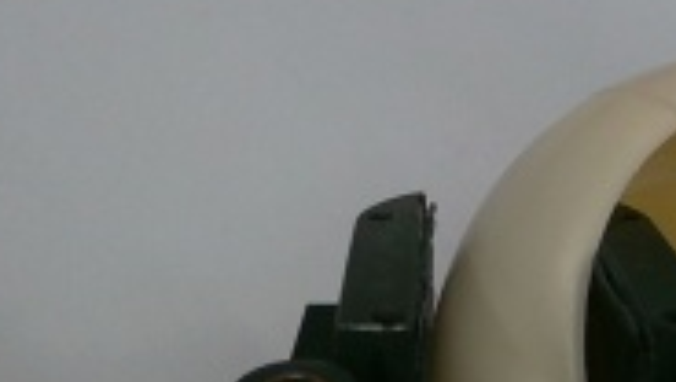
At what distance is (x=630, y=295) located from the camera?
0.244ft

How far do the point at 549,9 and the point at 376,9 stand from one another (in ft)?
0.168

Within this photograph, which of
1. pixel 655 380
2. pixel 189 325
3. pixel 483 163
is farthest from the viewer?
pixel 483 163

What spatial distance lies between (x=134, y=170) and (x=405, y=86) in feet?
0.239

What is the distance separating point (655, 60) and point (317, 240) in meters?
0.114

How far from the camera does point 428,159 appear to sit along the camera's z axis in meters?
0.205

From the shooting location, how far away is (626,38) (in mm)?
228

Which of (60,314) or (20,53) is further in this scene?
(20,53)

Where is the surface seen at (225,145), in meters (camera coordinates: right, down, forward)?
(-0.027, -0.011, 0.203)

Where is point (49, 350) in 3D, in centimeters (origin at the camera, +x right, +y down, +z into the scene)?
(-6.1, 3.4, 17.7)

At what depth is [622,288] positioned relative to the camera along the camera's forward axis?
0.076 metres

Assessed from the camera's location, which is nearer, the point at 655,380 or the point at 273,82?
the point at 655,380

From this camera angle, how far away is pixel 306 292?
186mm

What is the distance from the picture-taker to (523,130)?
0.210 metres

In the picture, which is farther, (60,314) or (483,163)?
(483,163)

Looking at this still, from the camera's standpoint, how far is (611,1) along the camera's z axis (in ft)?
0.769

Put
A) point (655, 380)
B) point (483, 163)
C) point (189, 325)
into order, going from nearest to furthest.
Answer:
point (655, 380) → point (189, 325) → point (483, 163)

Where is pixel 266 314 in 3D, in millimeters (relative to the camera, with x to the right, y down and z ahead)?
(-16, 28, 183)

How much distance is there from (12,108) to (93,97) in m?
0.019

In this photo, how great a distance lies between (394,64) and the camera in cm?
21.8

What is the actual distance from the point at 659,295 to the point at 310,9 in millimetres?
168

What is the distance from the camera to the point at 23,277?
185 millimetres

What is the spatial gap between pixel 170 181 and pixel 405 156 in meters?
0.058
